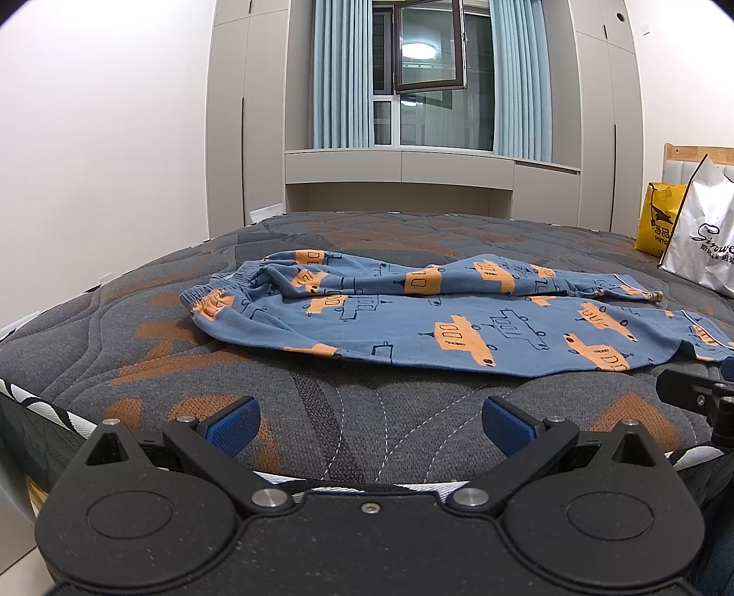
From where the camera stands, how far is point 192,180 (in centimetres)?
177.7

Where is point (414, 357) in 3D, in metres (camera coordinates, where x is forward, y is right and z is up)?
(0.240, 0.030, -0.028)

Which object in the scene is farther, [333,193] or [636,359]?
[333,193]

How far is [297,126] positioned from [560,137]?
182.5cm

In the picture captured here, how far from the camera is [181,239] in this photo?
1773mm

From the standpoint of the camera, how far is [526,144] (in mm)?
2083

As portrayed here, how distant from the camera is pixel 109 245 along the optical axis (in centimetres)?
123.1

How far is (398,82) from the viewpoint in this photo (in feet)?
7.149

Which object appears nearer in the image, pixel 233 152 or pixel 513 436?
pixel 513 436

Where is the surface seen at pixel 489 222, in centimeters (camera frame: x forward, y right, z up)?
(129.0, 46.9, 38.1)

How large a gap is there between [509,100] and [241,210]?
201.8 centimetres

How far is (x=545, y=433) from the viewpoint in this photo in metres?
0.086

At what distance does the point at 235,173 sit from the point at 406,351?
81.81 inches

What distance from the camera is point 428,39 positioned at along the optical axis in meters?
2.053

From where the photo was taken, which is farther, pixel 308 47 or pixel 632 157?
pixel 308 47

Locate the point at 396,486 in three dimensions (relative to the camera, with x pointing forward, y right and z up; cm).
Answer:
(14.8, 1.1, -7.9)

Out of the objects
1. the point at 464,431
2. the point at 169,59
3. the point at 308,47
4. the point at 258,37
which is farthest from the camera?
the point at 308,47

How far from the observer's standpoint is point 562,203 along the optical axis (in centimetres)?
181.8

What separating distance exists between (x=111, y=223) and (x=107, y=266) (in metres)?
0.202

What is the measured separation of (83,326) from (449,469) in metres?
0.432

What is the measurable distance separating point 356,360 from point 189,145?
2.102 metres

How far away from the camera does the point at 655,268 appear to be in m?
0.690

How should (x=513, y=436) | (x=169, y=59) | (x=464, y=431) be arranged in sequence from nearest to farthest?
(x=513, y=436)
(x=464, y=431)
(x=169, y=59)
